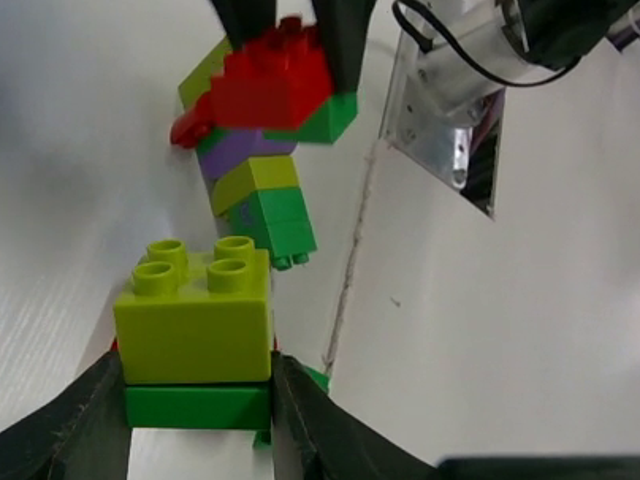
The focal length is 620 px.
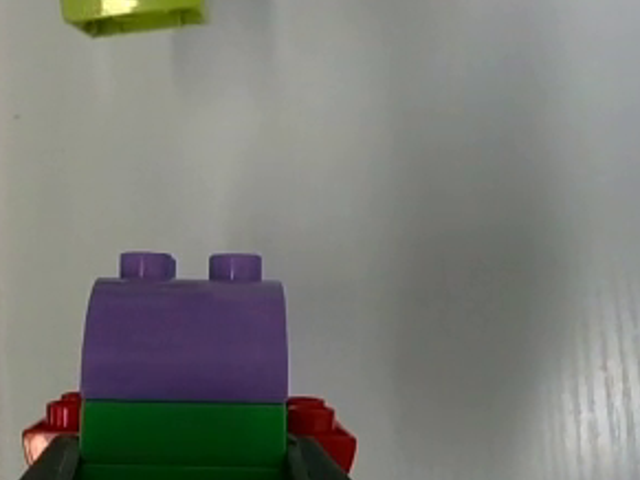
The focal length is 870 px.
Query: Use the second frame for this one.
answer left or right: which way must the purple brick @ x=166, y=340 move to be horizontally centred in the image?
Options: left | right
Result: right
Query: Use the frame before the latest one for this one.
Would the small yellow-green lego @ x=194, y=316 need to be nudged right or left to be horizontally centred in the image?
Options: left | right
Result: right
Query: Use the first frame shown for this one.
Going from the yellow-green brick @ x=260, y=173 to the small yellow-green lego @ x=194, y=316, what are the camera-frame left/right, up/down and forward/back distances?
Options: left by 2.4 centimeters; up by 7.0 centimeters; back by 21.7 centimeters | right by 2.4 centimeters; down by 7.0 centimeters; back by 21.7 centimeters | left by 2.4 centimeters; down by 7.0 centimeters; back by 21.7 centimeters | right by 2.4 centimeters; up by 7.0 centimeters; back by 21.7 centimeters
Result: left by 2.4 centimeters; down by 7.0 centimeters; back by 21.7 centimeters
